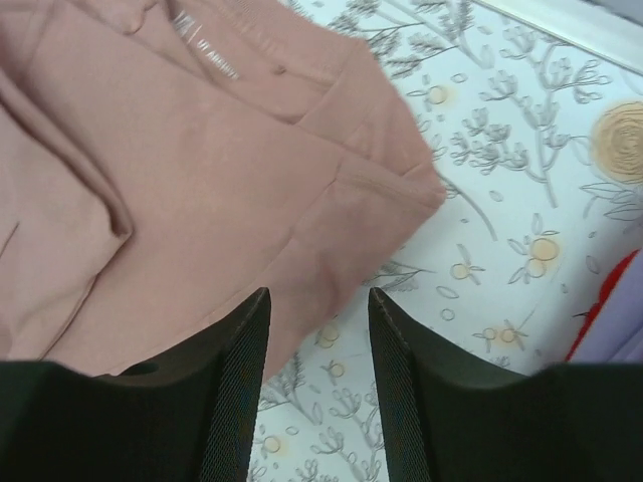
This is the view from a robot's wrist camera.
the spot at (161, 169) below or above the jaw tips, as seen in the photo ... above
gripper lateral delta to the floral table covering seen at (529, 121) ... 10 cm right
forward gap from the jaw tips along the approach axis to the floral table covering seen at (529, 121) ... 9 cm
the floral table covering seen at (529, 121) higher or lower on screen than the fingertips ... higher
